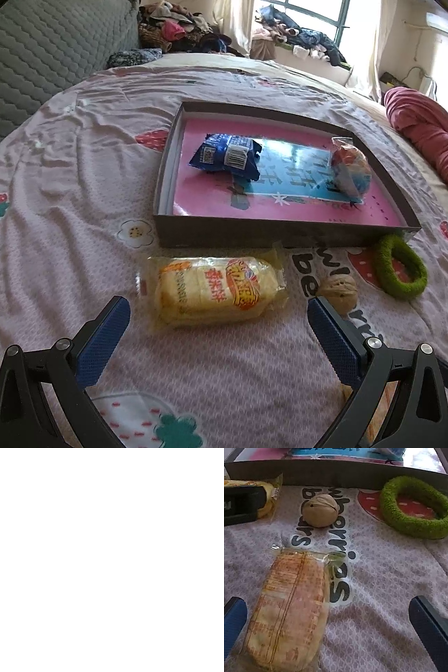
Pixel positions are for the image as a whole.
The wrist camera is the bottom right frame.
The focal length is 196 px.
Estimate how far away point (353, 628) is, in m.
0.118
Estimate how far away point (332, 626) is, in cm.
12.1
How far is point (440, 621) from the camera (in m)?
0.078
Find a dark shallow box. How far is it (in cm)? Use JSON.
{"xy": [330, 475], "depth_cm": 21.1}
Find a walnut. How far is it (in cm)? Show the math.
Pixel: (320, 510)
Edges: (303, 520), (336, 503)
Size in pixels = sqrt((336 - 303)**2 + (520 - 503)**2) = 37 px
Physical size ~ 3.5 cm
Distance from the camera = focal length * physical size / size in pixels = 196 * 3.5 / 37 = 18.5 cm
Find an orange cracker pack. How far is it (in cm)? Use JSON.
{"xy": [287, 611], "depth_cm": 10.5}
